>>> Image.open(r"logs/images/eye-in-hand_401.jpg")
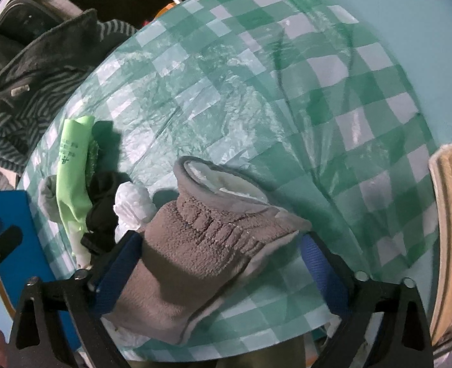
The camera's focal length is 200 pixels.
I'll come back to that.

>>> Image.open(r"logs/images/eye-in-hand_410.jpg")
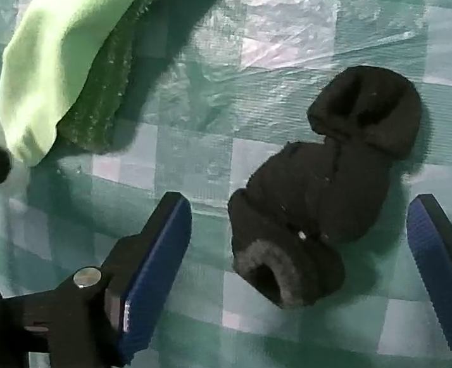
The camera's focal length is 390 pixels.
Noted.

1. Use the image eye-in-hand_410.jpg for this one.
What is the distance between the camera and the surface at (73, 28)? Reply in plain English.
That's 5.0 in.
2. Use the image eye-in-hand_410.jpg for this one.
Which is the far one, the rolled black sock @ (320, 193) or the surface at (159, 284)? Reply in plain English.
The rolled black sock @ (320, 193) is further.
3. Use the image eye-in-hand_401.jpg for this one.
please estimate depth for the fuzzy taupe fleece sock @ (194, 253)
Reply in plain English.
Estimated at 4.4 in.
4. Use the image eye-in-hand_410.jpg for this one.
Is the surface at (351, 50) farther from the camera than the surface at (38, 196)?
nope
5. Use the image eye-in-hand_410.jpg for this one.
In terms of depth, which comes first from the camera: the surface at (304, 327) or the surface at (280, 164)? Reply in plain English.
The surface at (280, 164).
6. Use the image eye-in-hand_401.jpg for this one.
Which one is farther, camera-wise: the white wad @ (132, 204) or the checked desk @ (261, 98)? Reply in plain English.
the checked desk
